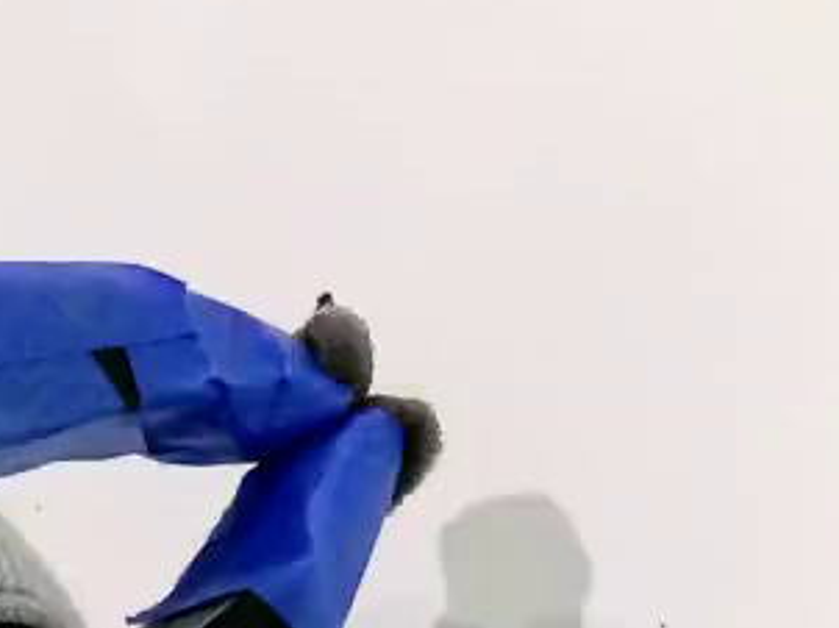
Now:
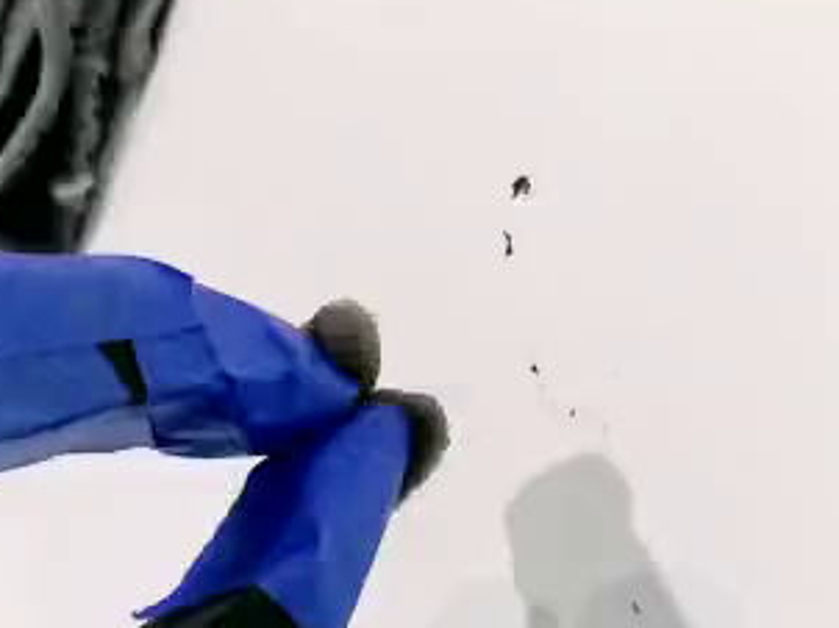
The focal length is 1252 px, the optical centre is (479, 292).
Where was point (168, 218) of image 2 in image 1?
out of view
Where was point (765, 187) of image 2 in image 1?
[540, 340]
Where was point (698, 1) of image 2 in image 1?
[513, 155]
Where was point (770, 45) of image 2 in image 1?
[566, 214]
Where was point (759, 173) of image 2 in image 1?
[538, 326]
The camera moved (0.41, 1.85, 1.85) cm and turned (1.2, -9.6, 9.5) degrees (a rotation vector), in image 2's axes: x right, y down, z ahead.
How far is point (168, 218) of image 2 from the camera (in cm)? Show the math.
In image 1: out of view, so can't triangulate
Depth ~ 26.7 cm
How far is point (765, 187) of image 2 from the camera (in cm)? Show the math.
In image 1: (540, 340)
Lens distortion: small
Without the rotation = (540, 340) rotated by (-1.2, 9.6, -9.5) degrees = (763, 339)
Parallax in y = 339 - 187 = 152 px
Pixels from centre = 339 - 292 = 47 px
Depth = (focal length * move down - pixels from centre * move ahead) / parallax = (1252 * 1.85 - 47 * 1.85) / 152 = (2316.2 - 86.95) / 152 = 2229.25 / 152 = 14.7 cm
